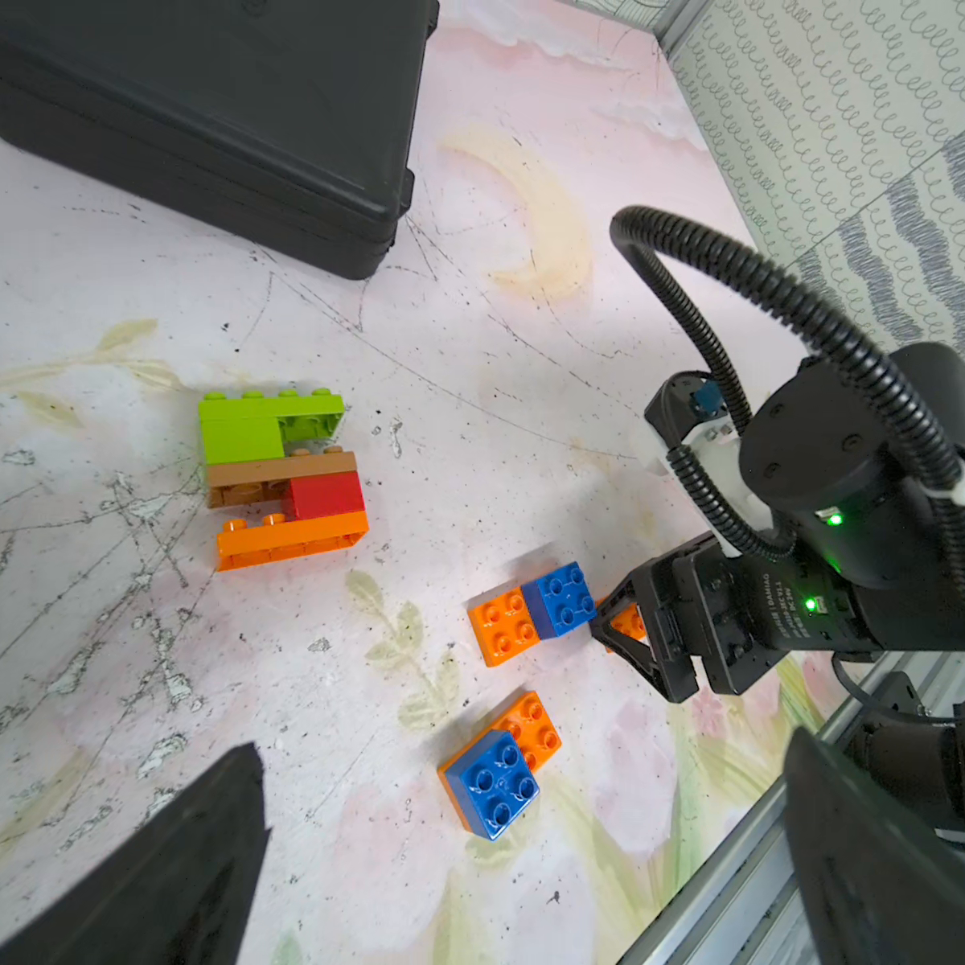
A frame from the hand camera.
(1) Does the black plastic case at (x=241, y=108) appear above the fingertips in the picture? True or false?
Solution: True.
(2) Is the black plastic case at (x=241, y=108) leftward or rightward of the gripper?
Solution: Left.
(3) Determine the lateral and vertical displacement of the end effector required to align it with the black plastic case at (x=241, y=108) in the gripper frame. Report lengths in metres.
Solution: Left 0.137 metres, up 0.116 metres.
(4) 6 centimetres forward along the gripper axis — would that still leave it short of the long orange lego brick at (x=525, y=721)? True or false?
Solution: True.
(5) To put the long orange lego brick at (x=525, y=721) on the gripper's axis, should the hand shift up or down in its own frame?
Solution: Down.
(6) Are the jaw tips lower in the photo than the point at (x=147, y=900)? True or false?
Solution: False.
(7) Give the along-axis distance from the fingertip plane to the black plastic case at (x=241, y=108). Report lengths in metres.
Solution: 0.242 metres.
